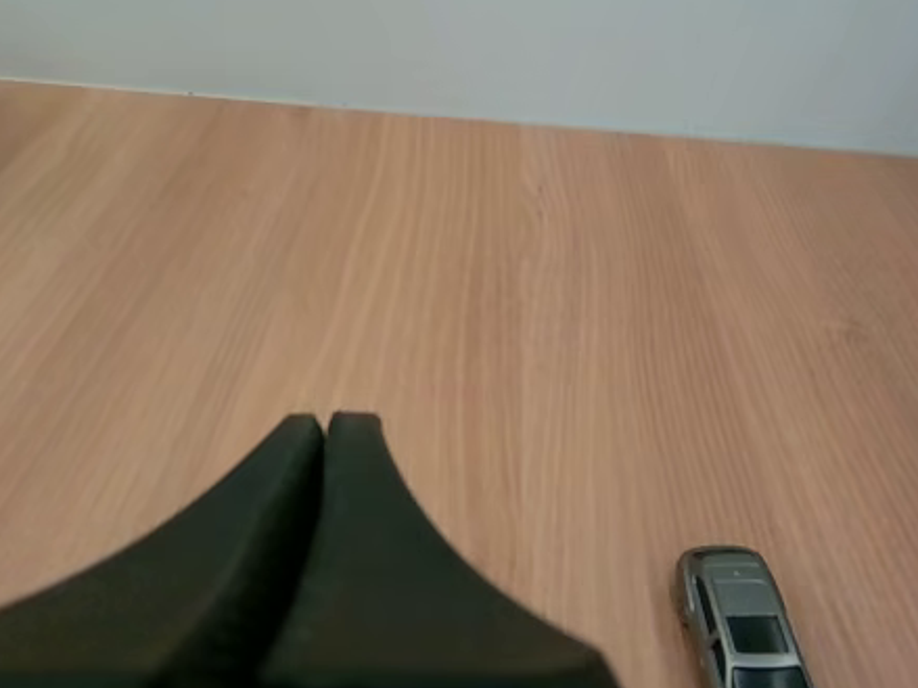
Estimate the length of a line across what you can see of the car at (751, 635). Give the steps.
Real size ≈ 2.5 cm
Endpoints: (698, 654), (789, 622)
Size in the image = √((789 − 698)² + (654 − 622)²) = 96 px
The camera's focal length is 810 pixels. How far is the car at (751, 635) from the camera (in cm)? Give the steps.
Distance = focal length × real size ÷ size in the image = 810 × 2.5 ÷ 96 = 21.1 cm
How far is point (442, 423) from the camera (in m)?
0.291
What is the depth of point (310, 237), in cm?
38.0
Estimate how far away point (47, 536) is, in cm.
24.6
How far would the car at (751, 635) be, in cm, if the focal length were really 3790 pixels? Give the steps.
Distance = focal length × real size ÷ size in the image = 3790 × 2.5 ÷ 96 = 98.7 cm
